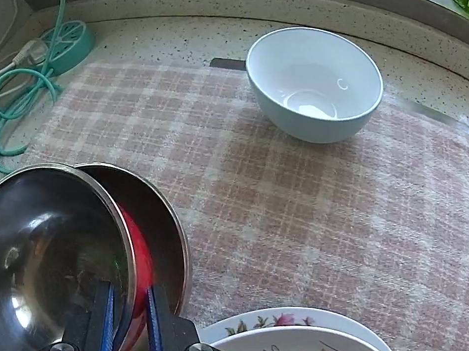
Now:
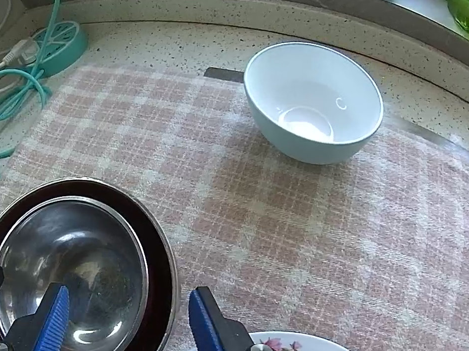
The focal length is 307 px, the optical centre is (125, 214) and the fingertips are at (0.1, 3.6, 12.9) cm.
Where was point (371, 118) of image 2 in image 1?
[372, 96]
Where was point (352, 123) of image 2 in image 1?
[353, 101]
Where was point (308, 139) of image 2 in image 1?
[310, 117]
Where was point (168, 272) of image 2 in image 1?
[180, 254]
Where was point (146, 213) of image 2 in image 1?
[160, 198]
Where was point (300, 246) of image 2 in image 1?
[309, 224]
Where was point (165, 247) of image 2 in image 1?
[178, 230]
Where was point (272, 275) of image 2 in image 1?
[283, 253]
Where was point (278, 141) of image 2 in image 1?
[282, 121]
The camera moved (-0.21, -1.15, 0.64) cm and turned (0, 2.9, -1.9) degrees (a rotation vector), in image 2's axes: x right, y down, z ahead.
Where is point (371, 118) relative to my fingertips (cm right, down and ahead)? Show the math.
Match in image 1: (372, 96)
Lens distortion: too large to triangulate
Estimated depth ≈ 15.6 cm
Right of the camera ≈ 17.3 cm
Down from the camera ≈ -6.8 cm
From the fingertips = (right, down, depth) - fingertips = (17.3, -6.8, 15.6) - (0.1, 3.6, 12.9) = (17.2, -10.4, 2.7) cm
Between the fingers? no
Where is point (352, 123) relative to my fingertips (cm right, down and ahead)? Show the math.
Match in image 1: (353, 101)
Lens distortion: too large to triangulate
Estimated depth ≈ 17.8 cm
Right of the camera ≈ 17.2 cm
Down from the camera ≈ -6.9 cm
From the fingertips = (right, down, depth) - fingertips = (17.2, -6.9, 17.8) - (0.1, 3.6, 12.9) = (17.1, -10.5, 4.9) cm
Between the fingers? no
